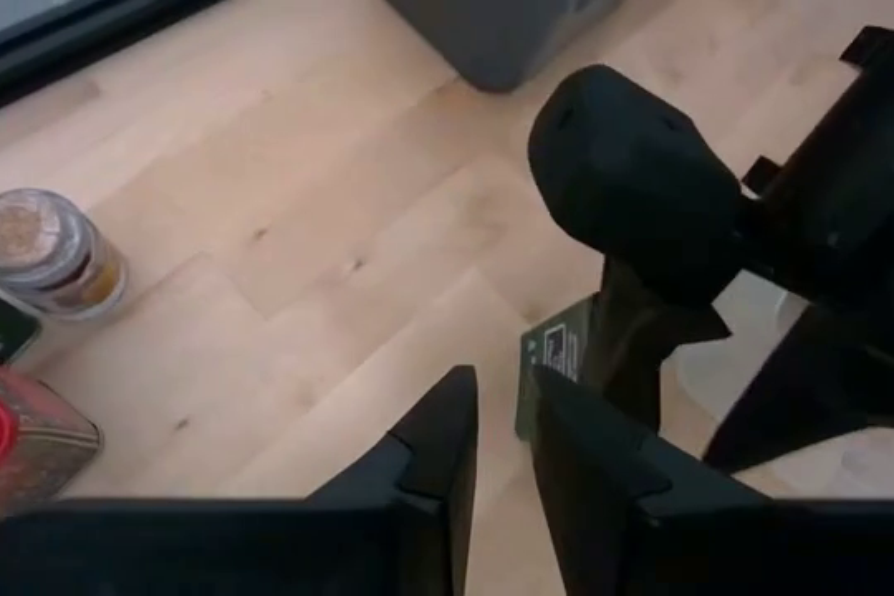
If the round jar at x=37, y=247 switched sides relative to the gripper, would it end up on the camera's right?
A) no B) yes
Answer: B)
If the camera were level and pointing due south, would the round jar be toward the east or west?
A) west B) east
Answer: B)
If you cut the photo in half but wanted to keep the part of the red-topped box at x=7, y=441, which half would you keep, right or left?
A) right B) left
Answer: B)
